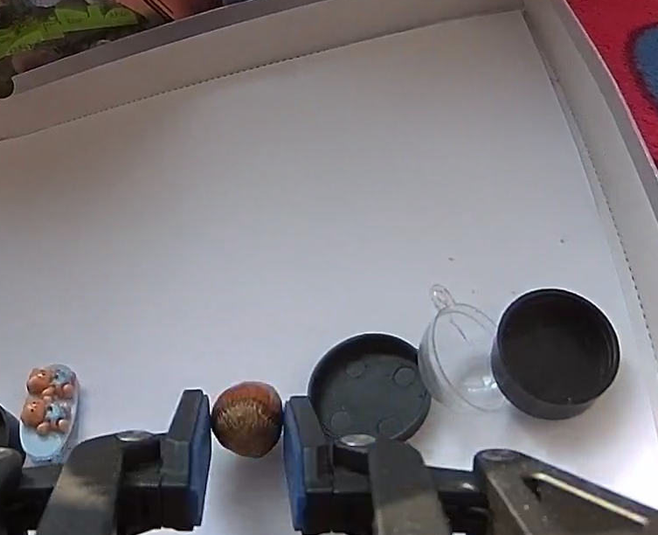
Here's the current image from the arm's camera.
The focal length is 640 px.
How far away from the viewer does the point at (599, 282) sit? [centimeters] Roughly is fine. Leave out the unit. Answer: 18
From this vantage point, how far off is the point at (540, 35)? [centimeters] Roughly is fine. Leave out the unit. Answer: 24
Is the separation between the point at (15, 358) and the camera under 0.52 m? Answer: yes
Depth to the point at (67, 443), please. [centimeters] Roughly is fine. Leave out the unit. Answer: 18
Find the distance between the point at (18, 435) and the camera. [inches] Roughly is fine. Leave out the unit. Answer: 7
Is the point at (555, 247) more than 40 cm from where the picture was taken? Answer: no
